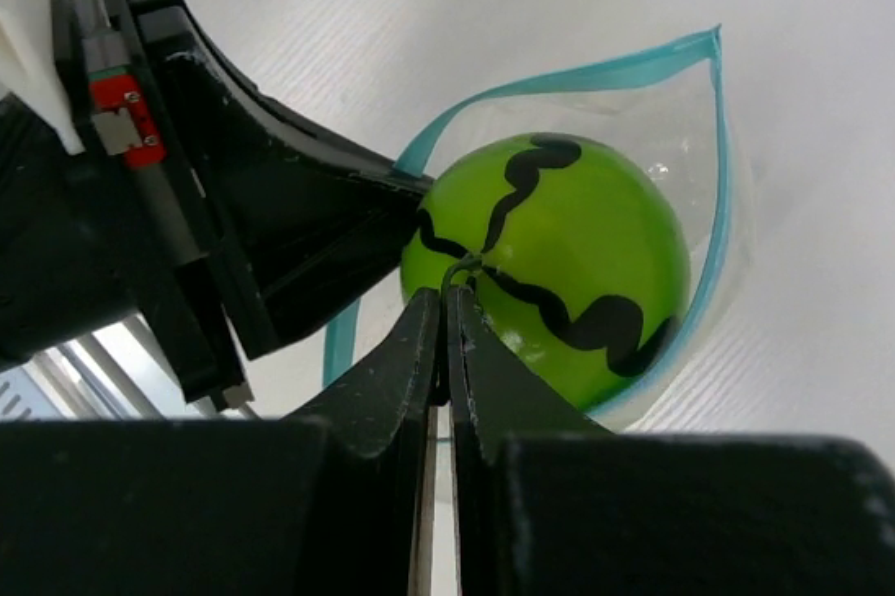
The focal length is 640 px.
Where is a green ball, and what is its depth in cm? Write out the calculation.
Position in the image: (582, 280)
Edge pixels: (440, 179), (675, 329)
Size in pixels = sqrt((675 - 440)^2 + (329 - 179)^2) = 279 px
Actual size: about 7.1 cm
Depth = focal length * actual size / size in pixels = 640 * 7.1 / 279 = 16.3 cm
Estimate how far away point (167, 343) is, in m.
0.155
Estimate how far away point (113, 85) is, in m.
0.121
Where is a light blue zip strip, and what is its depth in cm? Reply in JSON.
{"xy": [647, 67], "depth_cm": 32.9}
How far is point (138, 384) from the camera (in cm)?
37.9
